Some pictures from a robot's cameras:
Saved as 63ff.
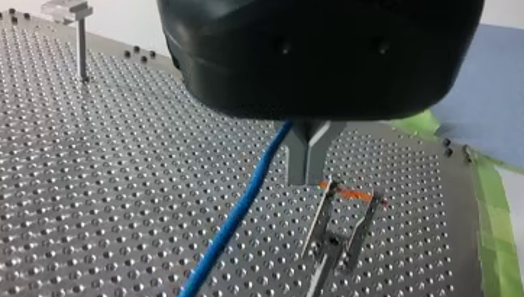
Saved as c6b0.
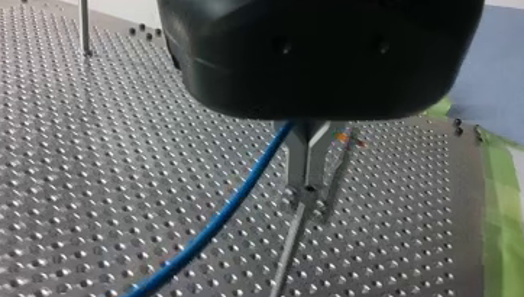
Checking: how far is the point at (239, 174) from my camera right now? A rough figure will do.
Roughly 0.45 metres
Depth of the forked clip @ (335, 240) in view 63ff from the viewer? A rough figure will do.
Roughly 0.27 metres
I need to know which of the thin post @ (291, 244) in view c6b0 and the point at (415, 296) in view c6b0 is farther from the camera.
The point at (415, 296) in view c6b0
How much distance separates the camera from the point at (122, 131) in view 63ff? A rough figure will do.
Roughly 0.54 metres
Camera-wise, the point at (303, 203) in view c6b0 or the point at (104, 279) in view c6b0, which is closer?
The point at (303, 203) in view c6b0
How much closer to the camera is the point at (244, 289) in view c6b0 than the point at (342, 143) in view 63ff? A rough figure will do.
0.28 metres
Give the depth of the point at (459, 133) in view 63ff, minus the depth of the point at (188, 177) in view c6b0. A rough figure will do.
0.30 metres
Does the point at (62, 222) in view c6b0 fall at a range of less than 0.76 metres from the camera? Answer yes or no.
Yes
